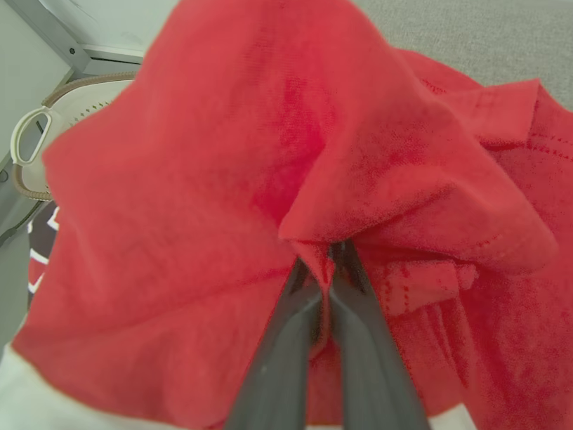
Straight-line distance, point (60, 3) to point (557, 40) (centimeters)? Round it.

80

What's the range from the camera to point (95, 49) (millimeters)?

745

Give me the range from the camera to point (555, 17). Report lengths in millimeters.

203

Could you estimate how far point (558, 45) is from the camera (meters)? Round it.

0.19

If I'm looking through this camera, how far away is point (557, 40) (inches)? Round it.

8

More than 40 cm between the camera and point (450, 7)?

No

